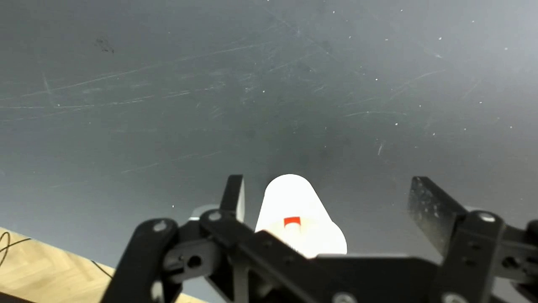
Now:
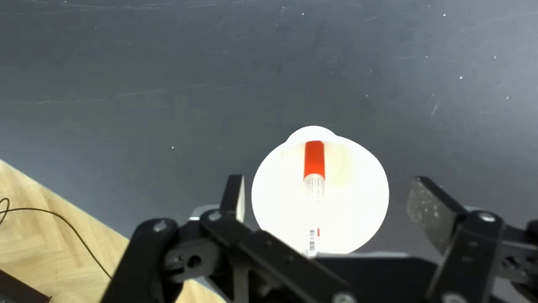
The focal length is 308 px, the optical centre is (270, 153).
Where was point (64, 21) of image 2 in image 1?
[60, 120]
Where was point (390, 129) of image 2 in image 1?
[347, 169]
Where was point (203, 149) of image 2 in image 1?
[198, 204]
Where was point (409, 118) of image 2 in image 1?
[361, 158]
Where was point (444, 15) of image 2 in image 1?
[376, 79]
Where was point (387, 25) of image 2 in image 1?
[333, 92]
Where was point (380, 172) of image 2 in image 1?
[337, 232]
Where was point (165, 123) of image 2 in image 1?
[163, 188]
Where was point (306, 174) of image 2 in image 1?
[285, 224]
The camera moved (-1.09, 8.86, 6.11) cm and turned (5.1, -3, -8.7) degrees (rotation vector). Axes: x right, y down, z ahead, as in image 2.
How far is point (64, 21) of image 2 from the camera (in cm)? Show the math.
Same point in image 1: (60, 120)
Lens distortion: small
With the camera's turn undone = (60, 120) rotated by (-5.1, 3, 8.7) degrees = (90, 119)
Parallax in y = 119 - 21 = 98 px
Pixels from centre = 119 - 153 = -34 px
Depth = (focal length × move down - pixels from centre × move ahead) / parallax = (308 × 8.86 - (-34) × 6.11) / 98 = (2728.88 - (-207.74)) / 98 = 2936.62 / 98 = 30.0 cm
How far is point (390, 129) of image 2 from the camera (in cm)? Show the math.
Same point in image 1: (347, 169)
Lens distortion: small
With the camera's turn undone = (347, 169) rotated by (-5.1, 3, 8.7) degrees = (360, 210)
Parallax in y = 210 - 129 = 81 px
Pixels from centre = 210 - 153 = 57 px
Depth = (focal length × move down - pixels from centre × move ahead) / parallax = (308 × 8.86 - 57 × 6.11) / 81 = (2728.88 - 348.27) / 81 = 2380.61 / 81 = 29.4 cm
